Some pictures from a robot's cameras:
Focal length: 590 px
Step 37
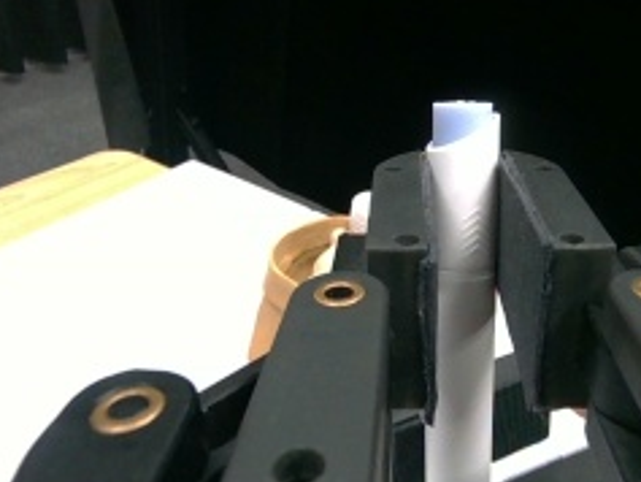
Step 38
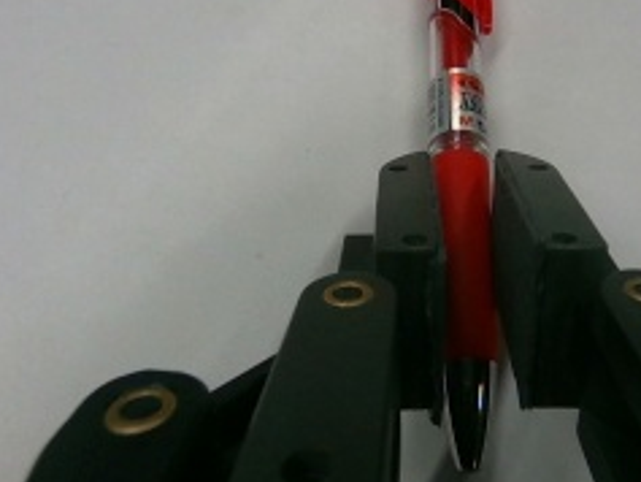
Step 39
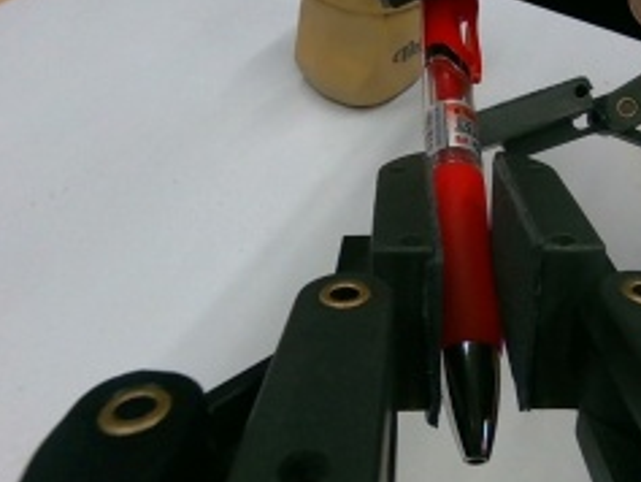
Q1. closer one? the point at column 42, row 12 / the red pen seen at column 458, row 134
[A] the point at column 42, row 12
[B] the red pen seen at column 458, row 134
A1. [B]

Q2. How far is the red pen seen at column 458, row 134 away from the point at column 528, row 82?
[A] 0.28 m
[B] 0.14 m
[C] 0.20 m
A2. [A]

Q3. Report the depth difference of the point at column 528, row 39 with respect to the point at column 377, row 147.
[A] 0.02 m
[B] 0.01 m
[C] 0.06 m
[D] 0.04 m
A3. [C]

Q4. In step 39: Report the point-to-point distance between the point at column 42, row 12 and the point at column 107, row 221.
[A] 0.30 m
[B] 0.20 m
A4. [B]

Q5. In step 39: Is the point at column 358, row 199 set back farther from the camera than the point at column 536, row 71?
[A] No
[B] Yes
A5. [A]

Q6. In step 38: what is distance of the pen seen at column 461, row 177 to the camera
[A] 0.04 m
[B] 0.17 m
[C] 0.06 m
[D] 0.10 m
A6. [D]

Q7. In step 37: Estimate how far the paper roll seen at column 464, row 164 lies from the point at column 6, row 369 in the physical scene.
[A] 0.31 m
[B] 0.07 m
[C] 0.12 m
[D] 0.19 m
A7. [A]

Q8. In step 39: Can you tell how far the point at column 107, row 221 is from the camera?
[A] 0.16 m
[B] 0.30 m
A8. [B]

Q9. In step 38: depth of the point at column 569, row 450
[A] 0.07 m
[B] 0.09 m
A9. [B]

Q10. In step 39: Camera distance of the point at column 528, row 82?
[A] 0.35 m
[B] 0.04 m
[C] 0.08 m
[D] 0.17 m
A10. [A]

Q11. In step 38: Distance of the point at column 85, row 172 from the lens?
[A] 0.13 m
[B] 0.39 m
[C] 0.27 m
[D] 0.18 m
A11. [A]

